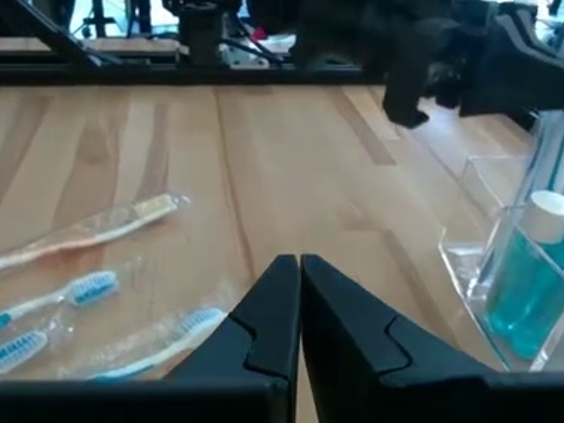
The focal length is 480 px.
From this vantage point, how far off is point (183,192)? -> 15.8 inches.
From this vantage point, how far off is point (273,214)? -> 15.2 inches.
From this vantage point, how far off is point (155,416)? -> 1.4 inches.
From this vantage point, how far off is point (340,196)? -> 16.4 inches.
